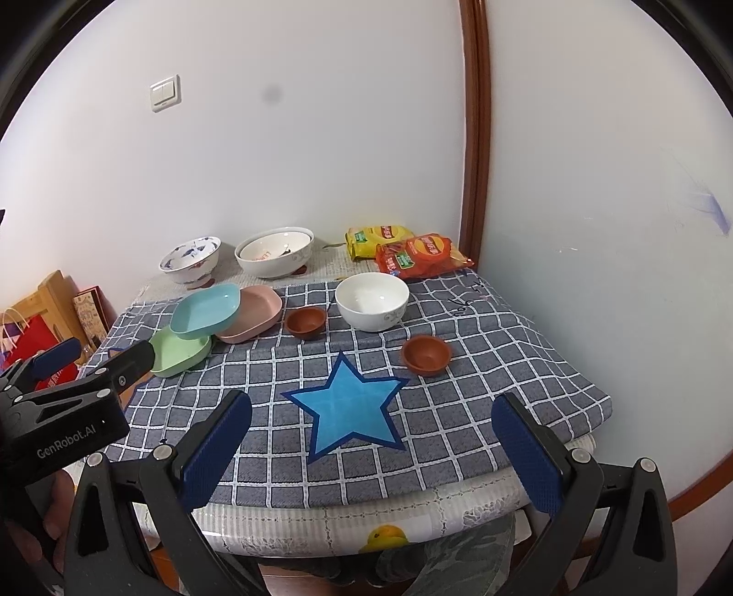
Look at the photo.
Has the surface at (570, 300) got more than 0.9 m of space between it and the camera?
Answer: No.
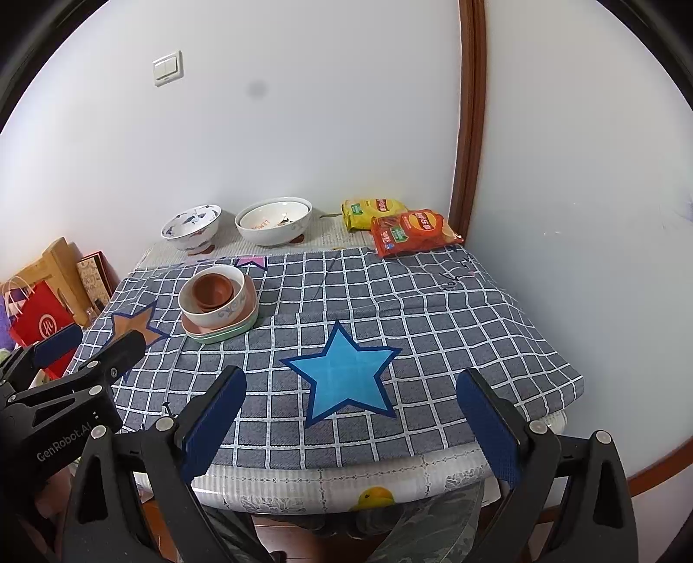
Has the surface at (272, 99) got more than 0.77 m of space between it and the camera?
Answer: No.
